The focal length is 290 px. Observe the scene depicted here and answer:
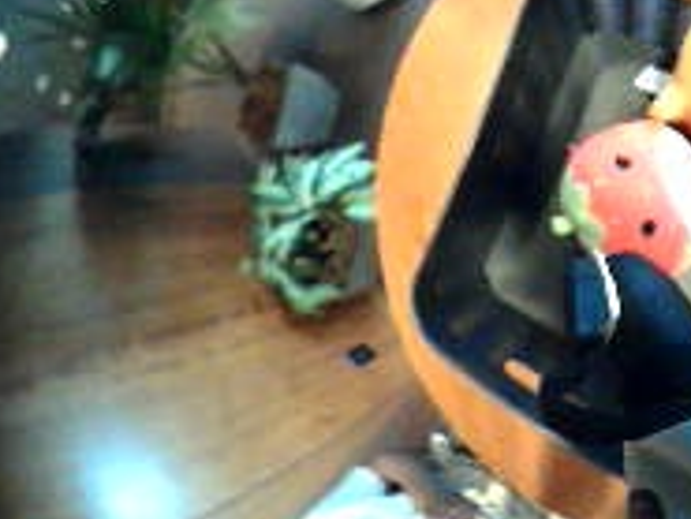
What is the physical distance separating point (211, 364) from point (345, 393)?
17.93 inches

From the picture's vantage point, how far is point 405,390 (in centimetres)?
100.2

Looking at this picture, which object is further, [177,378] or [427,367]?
[177,378]

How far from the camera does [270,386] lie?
2.937ft

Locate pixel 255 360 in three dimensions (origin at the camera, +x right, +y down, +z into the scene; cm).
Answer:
(-31.1, 34.9, 96.4)

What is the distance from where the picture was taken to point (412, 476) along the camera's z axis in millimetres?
545

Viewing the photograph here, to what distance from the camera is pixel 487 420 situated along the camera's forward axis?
0.372 meters

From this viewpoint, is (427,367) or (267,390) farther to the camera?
(267,390)

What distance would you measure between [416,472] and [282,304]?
859mm

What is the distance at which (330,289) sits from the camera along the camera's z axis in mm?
1084

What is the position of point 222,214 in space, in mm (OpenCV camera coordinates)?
(-786, -274, 1765)

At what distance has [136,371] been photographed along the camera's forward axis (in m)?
0.774

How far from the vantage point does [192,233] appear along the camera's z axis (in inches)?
59.38

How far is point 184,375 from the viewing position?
2.732ft

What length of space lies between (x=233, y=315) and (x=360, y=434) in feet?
2.122

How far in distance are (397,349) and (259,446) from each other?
2.191ft

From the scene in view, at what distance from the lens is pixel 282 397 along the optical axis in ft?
2.854

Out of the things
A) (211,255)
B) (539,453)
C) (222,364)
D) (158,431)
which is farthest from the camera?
(211,255)

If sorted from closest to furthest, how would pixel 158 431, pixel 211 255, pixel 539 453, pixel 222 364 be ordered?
pixel 539 453 < pixel 158 431 < pixel 222 364 < pixel 211 255

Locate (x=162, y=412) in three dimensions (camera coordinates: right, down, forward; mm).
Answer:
(-528, 442, 703)

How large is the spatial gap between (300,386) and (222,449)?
1.069ft

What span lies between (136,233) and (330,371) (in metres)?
1.218

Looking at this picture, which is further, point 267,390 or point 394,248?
point 267,390
